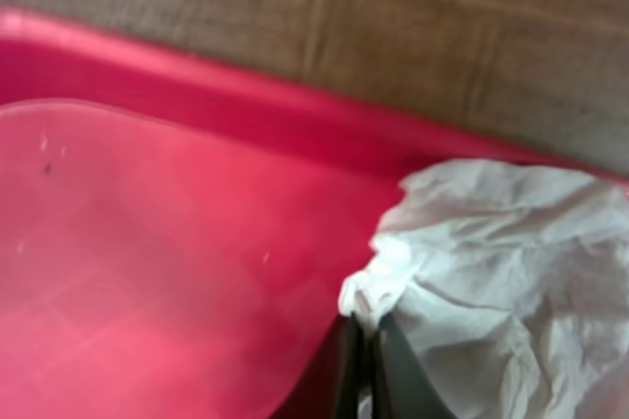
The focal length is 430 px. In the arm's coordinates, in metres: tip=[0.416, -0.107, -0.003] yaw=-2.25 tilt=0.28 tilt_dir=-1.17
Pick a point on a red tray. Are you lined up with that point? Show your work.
Red tray: pixel (168, 197)
Going straight down, the gripper lands at: (361, 322)
Gap right in the picture ≈ -0.039 m
Gap up in the picture ≈ 0.031 m
Picture right, in the arm's axes = (cos(yaw), sin(yaw)) = (cos(-2.25), sin(-2.25)) = (-0.628, -0.778)
Picture up, in the arm's axes = (-sin(yaw), cos(yaw)) = (0.778, -0.628)
Move = gap right × picture right + gap up × picture up = -0.039 × (-0.628, -0.778) + 0.031 × (0.778, -0.628) = (0.049, 0.011) m
New position = tip + move = (0.416, -0.107) + (0.049, 0.011) = (0.465, -0.096) m
Length of the move = √(0.049² + 0.011²) = 0.050 m
Lined up (within 0.02 m)? 0.050 ≥ 0.02, so no
